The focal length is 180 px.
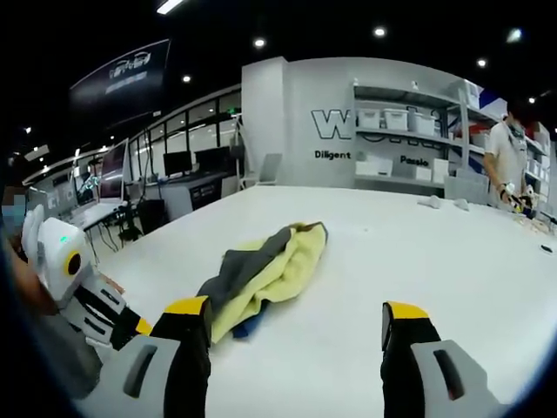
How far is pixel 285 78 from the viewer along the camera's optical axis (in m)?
2.156

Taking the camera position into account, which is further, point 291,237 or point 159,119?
point 159,119

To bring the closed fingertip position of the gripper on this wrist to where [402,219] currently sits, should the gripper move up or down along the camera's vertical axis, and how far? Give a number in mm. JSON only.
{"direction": "up", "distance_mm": 52}

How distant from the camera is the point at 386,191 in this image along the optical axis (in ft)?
7.579

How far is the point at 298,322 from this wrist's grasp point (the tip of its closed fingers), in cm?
14.1

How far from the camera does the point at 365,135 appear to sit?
7.471ft

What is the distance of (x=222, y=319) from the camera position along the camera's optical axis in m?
0.204

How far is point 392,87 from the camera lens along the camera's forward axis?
4.837 ft

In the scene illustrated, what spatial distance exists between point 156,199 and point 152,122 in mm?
3849

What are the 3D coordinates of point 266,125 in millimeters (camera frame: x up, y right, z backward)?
(1329, -321, -2403)

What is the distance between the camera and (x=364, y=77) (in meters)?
1.953

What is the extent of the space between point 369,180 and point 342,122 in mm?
930

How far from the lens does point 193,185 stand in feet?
6.670

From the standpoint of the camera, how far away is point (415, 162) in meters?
2.143

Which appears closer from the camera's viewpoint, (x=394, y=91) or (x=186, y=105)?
(x=394, y=91)

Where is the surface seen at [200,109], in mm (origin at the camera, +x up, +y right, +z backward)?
(2548, -2070, -3394)

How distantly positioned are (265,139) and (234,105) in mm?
1570

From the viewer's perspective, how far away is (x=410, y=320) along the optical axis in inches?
2.78

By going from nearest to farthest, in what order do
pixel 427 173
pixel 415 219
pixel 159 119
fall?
pixel 415 219, pixel 427 173, pixel 159 119

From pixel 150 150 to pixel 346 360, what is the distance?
643.6 cm

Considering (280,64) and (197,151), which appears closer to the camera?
(280,64)

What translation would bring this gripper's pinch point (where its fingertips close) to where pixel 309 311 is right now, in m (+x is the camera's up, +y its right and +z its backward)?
(-0.086, 0.019, -0.125)

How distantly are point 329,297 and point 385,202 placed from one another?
0.663 meters

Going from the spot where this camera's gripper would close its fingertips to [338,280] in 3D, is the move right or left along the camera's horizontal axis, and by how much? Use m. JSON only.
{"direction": "right", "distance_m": 0.080}

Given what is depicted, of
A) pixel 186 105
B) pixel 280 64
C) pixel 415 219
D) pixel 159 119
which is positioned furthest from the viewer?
pixel 159 119

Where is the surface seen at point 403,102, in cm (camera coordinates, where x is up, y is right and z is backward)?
(165.2, 162.9, -186.0)

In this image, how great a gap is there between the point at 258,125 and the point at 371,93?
5.391 feet
